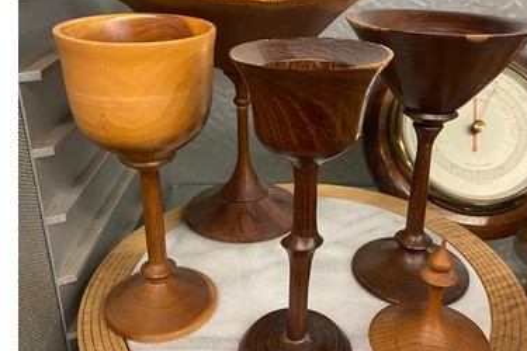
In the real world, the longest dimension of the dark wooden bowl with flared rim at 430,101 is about 16.3 cm.
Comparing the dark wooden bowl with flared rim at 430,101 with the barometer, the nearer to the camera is the dark wooden bowl with flared rim.
